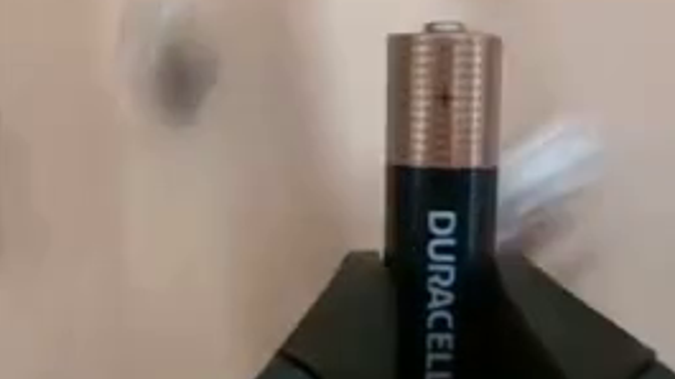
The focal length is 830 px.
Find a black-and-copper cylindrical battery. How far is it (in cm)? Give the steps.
Position in the image: (447, 57)
Edge pixels: (385, 225), (495, 227)
Apparent size = √((495 - 385)² + (227 - 225)²) = 110 px
Physical size ≈ 1.3 cm
Distance = focal length × physical size / apparent size = 830 × 1.3 / 110 = 9.8 cm
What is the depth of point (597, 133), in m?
0.190
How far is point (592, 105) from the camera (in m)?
0.191
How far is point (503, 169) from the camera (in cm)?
18.7
